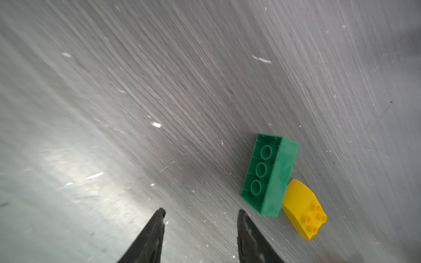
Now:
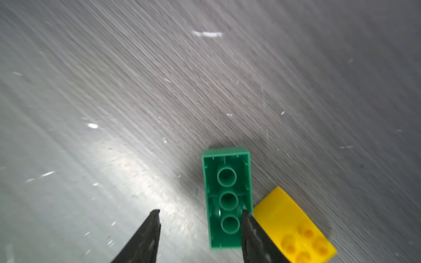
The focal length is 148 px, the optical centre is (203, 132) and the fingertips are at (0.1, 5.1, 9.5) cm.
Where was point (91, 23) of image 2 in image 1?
[167, 22]
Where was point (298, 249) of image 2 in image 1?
[311, 220]
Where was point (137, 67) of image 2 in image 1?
[206, 75]
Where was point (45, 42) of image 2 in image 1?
[110, 28]
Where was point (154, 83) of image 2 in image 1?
[219, 91]
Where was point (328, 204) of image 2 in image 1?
[317, 188]
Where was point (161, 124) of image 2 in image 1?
[220, 128]
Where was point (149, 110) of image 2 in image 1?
[212, 115]
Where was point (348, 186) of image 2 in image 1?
[327, 176]
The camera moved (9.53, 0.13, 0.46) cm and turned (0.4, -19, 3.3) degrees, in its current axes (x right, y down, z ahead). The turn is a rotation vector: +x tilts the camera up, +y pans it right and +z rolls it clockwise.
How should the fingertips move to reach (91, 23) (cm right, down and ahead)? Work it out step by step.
Same point in image 1: (167, 22)
Lens distortion: small
Without the rotation = (167, 22) rotated by (-0.4, 19, -3.3) degrees = (211, 28)
Shift in x = 211 - 91 = 120 px
Pixels from centre = 211 - 203 = 8 px
Depth = (focal length * move right - pixels from centre * move ahead) / shift = (148 * 9.53 - 8 * 0.46) / 120 = (1410.44 - 3.68) / 120 = 1406.76 / 120 = 11.7 cm
Right of the camera ~ -8.9 cm
Down from the camera ~ -8.1 cm
Offset = (right, down, depth) - fingertips = (-8.9, -8.1, 11.7) - (0.1, 5.1, 9.5) = (-9.0, -13.2, 2.2) cm
Between the fingers? no
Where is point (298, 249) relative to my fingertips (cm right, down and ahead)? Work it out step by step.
Same point in image 1: (311, 220)
Lens distortion: small
Without the rotation = (311, 220) rotated by (-0.4, 19, -3.3) degrees = (425, 248)
Shift in x = 425 - 298 = 127 px
Pixels from centre = 425 - 203 = 222 px
Depth = (focal length * move right - pixels from centre * move ahead) / shift = (148 * 9.53 - 222 * 0.46) / 127 = (1410.44 - 102.12) / 127 = 1308.32 / 127 = 10.3 cm
Right of the camera ~ 6.7 cm
Down from the camera ~ 7.7 cm
Offset = (right, down, depth) - fingertips = (6.7, 7.7, 10.3) - (0.1, 5.1, 9.5) = (6.6, 2.6, 0.8) cm
Between the fingers? no
